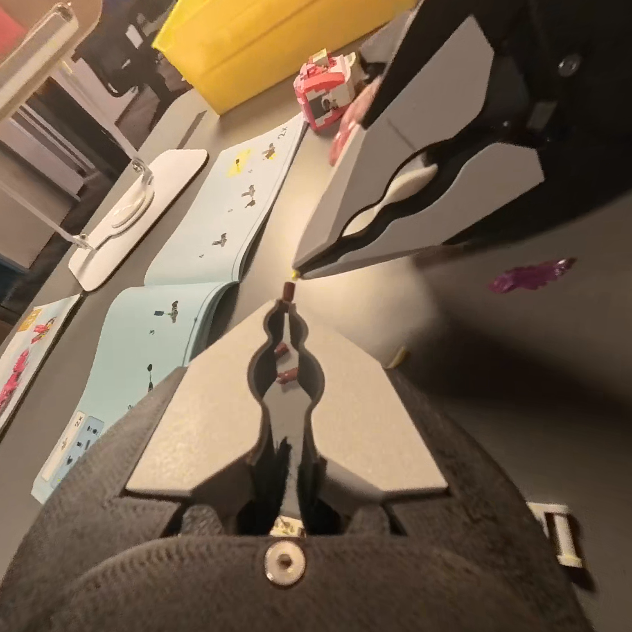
What's the spatial distance between the point at (19, 301) and the table seen at (385, 307)? In cm, please.

Approximately 377.2 cm.

How far away from the viewer does the point at (527, 357) sit? In cm, please.

Approximately 13.7 cm.

Give me the depth of the table seen at (385, 307). In cm, please.

Approximately 17.9 cm.

need distance the point at (143, 52) to the point at (57, 213)
In cm, please.

Approximately 206.2 cm.

